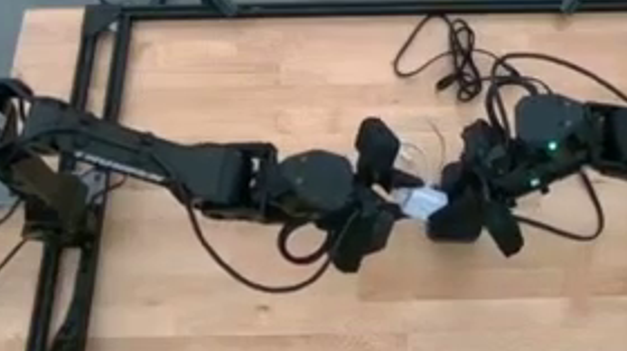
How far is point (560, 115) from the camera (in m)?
0.76
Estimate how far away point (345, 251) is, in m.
0.85
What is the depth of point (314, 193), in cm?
70.5
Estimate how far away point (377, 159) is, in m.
0.80
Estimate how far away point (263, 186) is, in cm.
74.4
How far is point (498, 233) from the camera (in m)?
0.79
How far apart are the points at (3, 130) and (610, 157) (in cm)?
63.8
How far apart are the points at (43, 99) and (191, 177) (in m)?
0.16
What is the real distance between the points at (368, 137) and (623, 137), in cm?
28.4
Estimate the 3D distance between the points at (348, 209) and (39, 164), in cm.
36.4
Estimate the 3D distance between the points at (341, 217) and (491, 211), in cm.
16.7
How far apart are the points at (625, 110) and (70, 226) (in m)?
0.69
